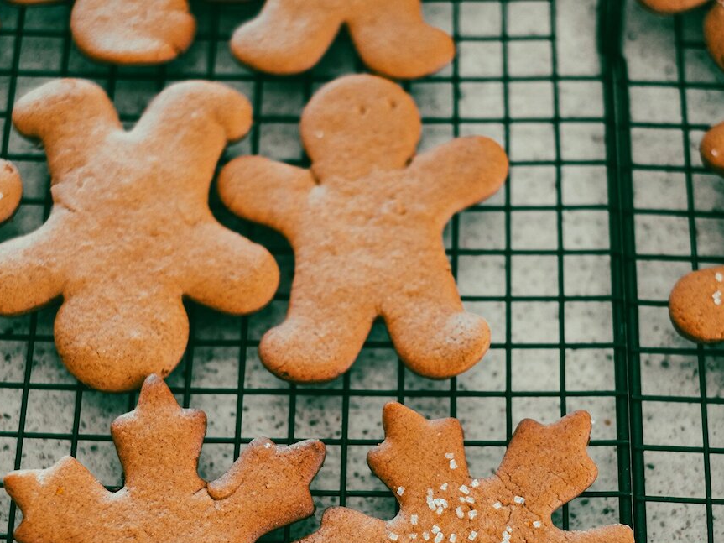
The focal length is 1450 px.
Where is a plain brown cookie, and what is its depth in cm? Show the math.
Pixel: (128, 230)
Opposite edges: (98, 387), (163, 91)
Size in pixels = sqrt((163 - 98)^2 + (387 - 91)^2) = 303 px
Actual size: about 8.5 cm
Distance = focal length * actual size / size in pixels = 1450 * 8.5 / 303 = 40.7 cm
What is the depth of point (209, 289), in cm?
40.5
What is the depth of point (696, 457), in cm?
41.4
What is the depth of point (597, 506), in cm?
41.0
